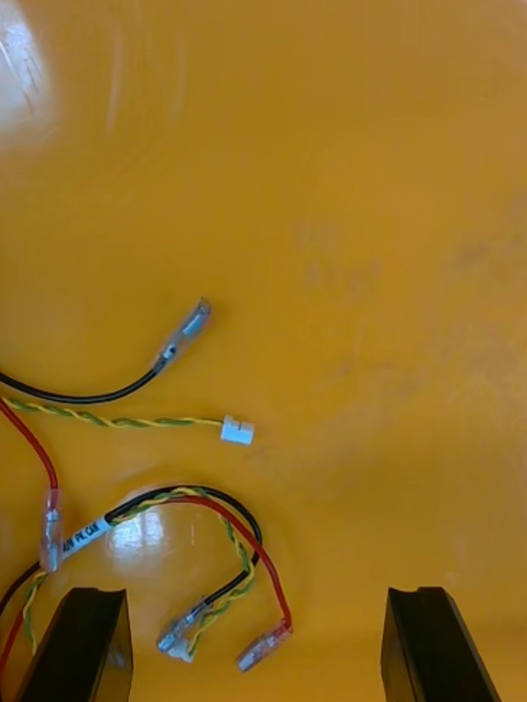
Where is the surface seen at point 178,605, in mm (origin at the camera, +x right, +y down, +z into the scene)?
(-26, 78, 177)

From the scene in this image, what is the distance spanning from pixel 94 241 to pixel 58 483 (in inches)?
2.79

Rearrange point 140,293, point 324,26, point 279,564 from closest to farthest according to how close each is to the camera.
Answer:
point 324,26 → point 140,293 → point 279,564

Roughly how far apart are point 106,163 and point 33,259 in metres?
0.030

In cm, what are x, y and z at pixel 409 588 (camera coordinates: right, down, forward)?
(4.3, 7.1, 17.3)

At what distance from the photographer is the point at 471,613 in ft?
0.576

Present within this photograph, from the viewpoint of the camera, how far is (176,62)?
0.395 feet

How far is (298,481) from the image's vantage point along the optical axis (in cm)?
15.9

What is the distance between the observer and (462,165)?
127 mm

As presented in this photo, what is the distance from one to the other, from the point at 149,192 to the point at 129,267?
0.062ft

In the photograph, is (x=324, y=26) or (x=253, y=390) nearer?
(x=324, y=26)

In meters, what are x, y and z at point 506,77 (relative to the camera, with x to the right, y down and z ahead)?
(0.052, -0.059, 0.120)

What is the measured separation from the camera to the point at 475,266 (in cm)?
13.6

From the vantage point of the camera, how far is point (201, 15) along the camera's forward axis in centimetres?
11.7

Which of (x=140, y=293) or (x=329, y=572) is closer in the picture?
(x=140, y=293)

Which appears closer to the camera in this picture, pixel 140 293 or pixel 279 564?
pixel 140 293

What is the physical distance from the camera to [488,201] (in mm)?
130

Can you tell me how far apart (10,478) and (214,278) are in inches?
3.30

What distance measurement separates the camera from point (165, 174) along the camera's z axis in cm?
12.9

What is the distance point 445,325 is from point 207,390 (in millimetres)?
62

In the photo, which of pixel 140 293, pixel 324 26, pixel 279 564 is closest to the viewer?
pixel 324 26

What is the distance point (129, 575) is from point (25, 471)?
4.5 cm

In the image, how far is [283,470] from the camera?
0.158 m
